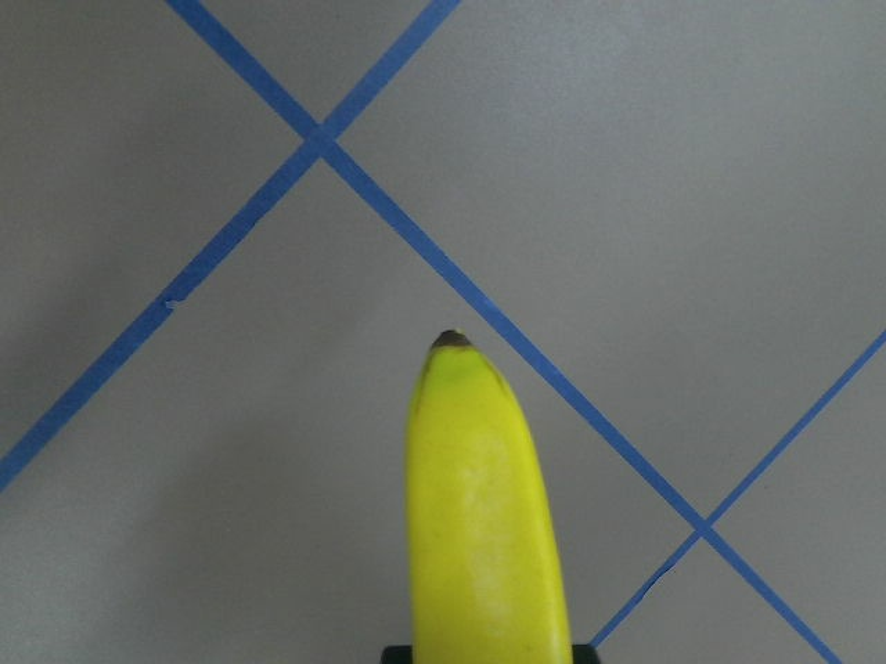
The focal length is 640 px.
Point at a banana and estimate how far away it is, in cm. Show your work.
Location: (485, 560)
Opposite edges: (407, 501), (546, 495)
Apparent size = √((546 - 407)² + (501 - 495)²) = 139 px
Real size ≈ 3.3 cm
Depth = focal length · real size / apparent size = 640 · 3.3 / 139 = 15.2 cm
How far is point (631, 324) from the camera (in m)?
0.40
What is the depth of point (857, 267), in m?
0.45
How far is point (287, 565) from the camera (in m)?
0.38
